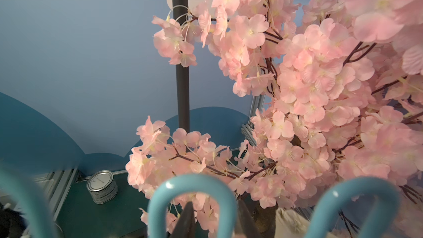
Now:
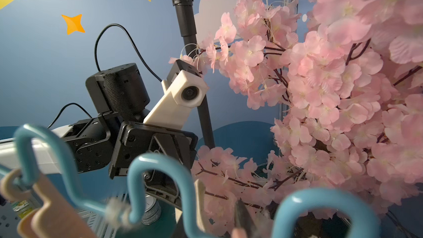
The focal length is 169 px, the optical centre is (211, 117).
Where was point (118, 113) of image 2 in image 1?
moved
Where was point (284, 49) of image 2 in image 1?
[282, 38]
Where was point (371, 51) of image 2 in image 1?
[365, 58]
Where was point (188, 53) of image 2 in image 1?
[177, 17]
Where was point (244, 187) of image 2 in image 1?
[220, 176]
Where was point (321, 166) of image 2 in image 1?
[296, 161]
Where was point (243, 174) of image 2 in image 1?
[219, 162]
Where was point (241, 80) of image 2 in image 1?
[233, 61]
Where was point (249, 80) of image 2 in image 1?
[243, 64]
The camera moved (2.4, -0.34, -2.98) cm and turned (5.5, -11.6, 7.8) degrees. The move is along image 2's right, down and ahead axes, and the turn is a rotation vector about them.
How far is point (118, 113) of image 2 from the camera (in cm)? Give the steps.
In image 1: it moved, so can't triangulate
Depth by eye ≈ 22.6 cm
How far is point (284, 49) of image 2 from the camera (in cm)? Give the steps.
In image 1: (282, 38)
Lens distortion: small, but non-square pixels can throw off triangulation
Depth by eye ≈ 26.5 cm
